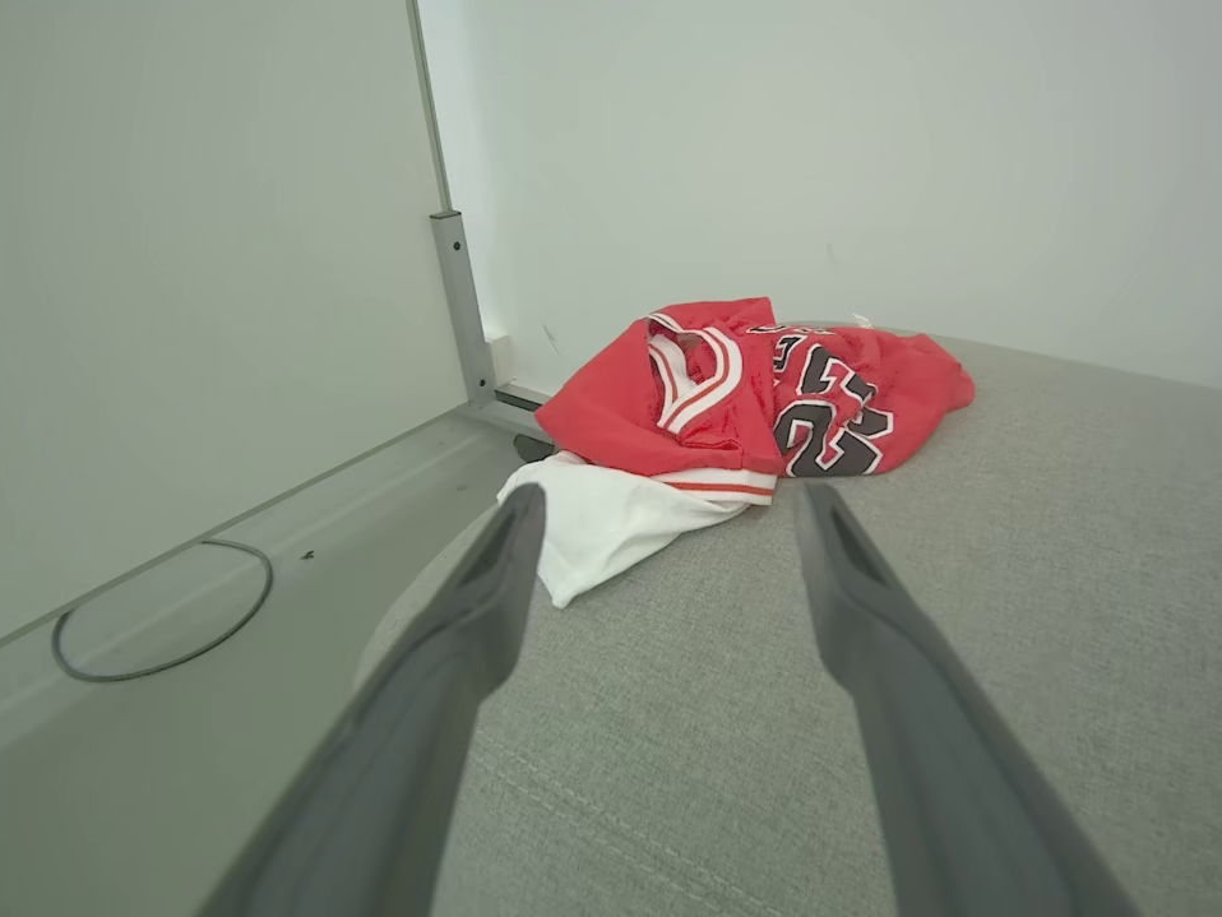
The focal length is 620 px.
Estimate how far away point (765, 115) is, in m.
0.70
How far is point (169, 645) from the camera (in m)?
0.75
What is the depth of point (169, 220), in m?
0.65
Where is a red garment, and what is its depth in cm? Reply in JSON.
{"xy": [726, 398], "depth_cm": 35.1}
